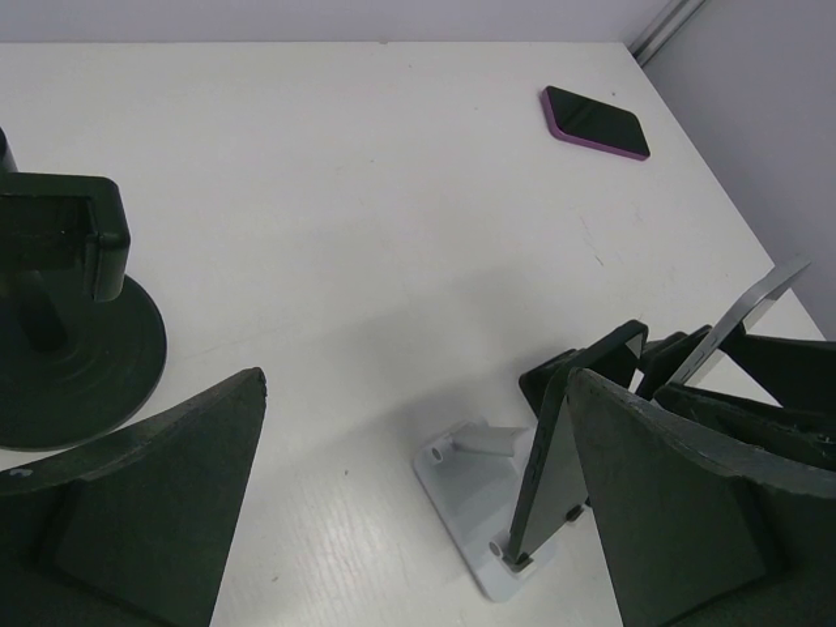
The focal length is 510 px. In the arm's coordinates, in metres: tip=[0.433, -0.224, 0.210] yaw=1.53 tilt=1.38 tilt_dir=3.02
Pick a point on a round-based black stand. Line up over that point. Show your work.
Round-based black stand: at (65, 395)
Spot straight below the gripper: (286, 486)
Offset right in the picture ≈ -0.124 m
Offset up in the picture ≈ 0.036 m
Picture right, in the arm's axes = (cos(yaw), sin(yaw)) = (cos(1.53), sin(1.53)) = (0.041, 0.999)
Picture up, in the arm's axes = (-sin(yaw), cos(yaw)) = (-0.999, 0.041)
Move = offset right * picture right + offset up * picture up = -0.124 * (0.041, 0.999) + 0.036 * (-0.999, 0.041) = (-0.041, -0.122) m
New position = tip + move = (0.433, -0.224) + (-0.041, -0.122) = (0.392, -0.346) m
Length of the move = sqrt((-0.041)^2 + (-0.122)^2) = 0.129 m
Lined up to begin with (within 0.02 m)? 0.129 >= 0.02, so no
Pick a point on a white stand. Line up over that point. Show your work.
White stand: at (472, 469)
Spot straight below the gripper: (286, 486)
Offset right in the picture ≈ 0.123 m
Offset up in the picture ≈ 0.019 m
Picture right, in the arm's axes = (cos(yaw), sin(yaw)) = (cos(1.53), sin(1.53)) = (0.041, 0.999)
Picture up, in the arm's axes = (-sin(yaw), cos(yaw)) = (-0.999, 0.041)
Move = offset right * picture right + offset up * picture up = 0.123 * (0.041, 0.999) + 0.019 * (-0.999, 0.041) = (-0.014, 0.124) m
New position = tip + move = (0.433, -0.224) + (-0.014, 0.124) = (0.419, -0.100) m
Length of the move = sqrt((-0.014)^2 + 0.124^2) = 0.125 m
Lined up to begin with (within 0.02 m)? 0.125 >= 0.02, so no
